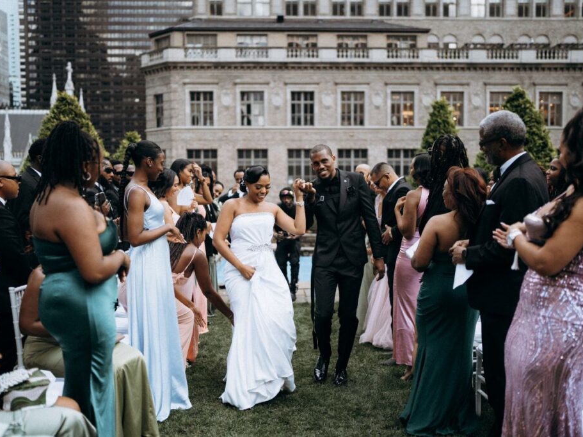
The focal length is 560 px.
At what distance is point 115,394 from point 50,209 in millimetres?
1294

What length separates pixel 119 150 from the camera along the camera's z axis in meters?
37.4

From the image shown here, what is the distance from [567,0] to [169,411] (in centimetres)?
4741

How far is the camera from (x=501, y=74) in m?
36.9

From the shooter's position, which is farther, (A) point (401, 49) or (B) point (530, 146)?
(A) point (401, 49)

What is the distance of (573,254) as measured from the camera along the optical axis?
8.89 feet

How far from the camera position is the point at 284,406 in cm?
520

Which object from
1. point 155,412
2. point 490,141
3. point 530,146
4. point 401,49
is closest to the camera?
point 490,141

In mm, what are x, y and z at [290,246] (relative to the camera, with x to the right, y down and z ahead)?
(-25, 546, 11158)

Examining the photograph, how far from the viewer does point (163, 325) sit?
5.05 metres

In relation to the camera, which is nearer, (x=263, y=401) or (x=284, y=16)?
(x=263, y=401)

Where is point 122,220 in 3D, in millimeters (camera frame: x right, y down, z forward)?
(-1539, 17, 5138)

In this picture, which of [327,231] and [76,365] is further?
[327,231]

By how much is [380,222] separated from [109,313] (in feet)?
16.2

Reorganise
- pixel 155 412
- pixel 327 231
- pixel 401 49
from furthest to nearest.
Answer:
pixel 401 49
pixel 327 231
pixel 155 412

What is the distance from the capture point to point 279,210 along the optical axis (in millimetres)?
5647

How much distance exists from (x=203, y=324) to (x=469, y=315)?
323 cm

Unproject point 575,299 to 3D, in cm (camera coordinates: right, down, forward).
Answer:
(143, 40, 280)

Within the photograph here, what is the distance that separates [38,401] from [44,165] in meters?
1.31

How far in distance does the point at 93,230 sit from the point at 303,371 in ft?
12.3

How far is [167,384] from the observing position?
16.5 feet

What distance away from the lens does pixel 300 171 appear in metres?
37.0

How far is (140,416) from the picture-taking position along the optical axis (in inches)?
155
